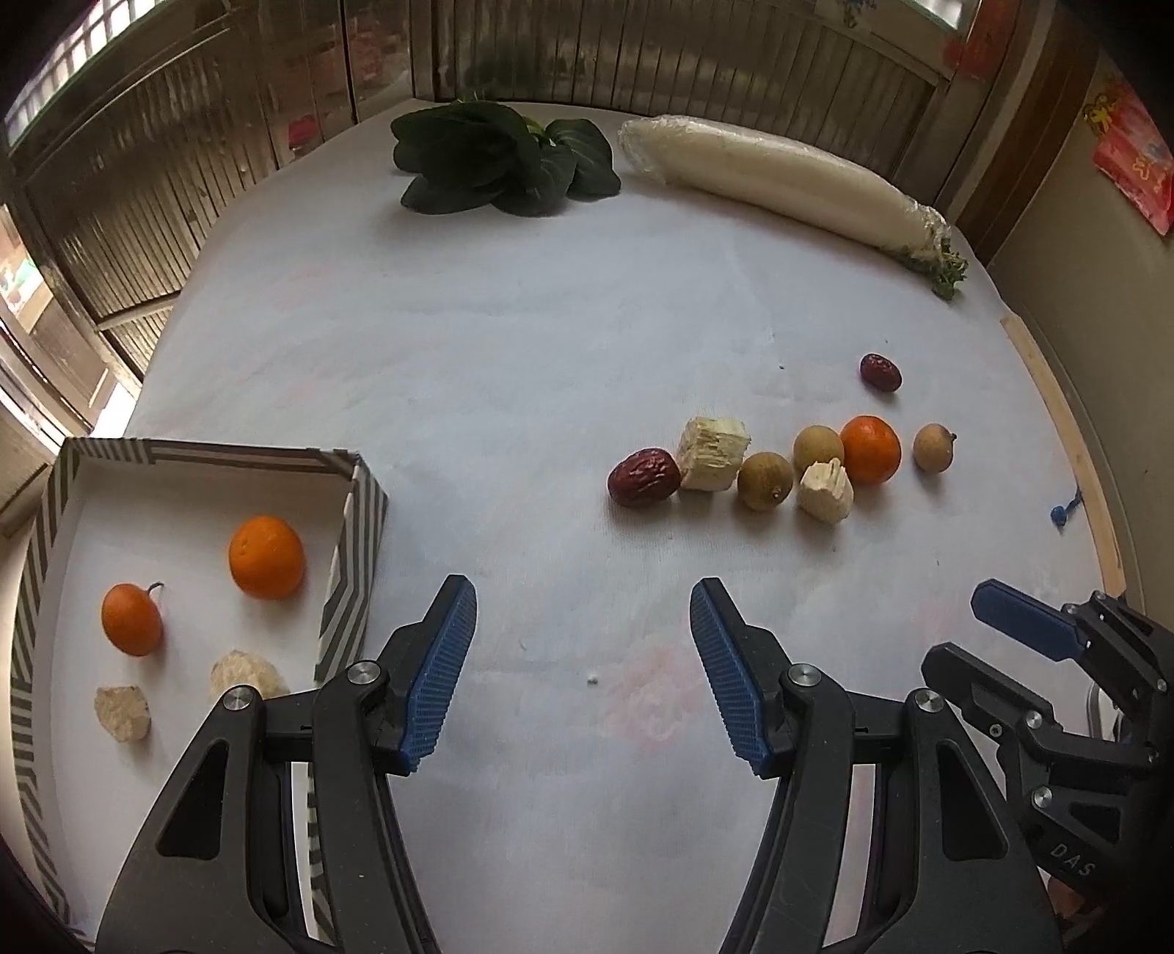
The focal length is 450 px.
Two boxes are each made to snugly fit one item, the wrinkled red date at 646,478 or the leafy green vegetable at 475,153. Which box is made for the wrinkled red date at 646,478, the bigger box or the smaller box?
the smaller box

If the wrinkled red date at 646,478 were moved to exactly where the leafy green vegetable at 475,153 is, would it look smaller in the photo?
yes

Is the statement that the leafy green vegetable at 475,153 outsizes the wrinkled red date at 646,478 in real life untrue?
no

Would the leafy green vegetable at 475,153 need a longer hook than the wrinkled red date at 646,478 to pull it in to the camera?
yes

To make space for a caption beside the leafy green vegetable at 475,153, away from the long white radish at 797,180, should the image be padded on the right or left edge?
left

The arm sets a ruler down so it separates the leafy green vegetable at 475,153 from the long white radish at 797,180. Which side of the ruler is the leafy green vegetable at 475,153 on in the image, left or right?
left

